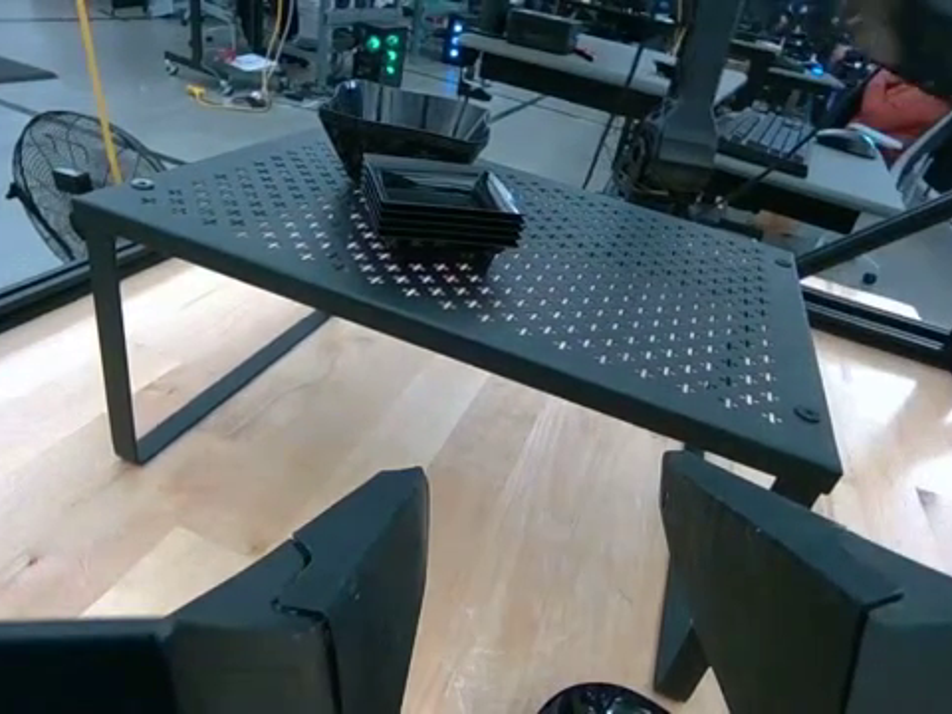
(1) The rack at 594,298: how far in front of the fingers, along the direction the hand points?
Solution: Around 7.5 in.
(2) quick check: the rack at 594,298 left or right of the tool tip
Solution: Right.
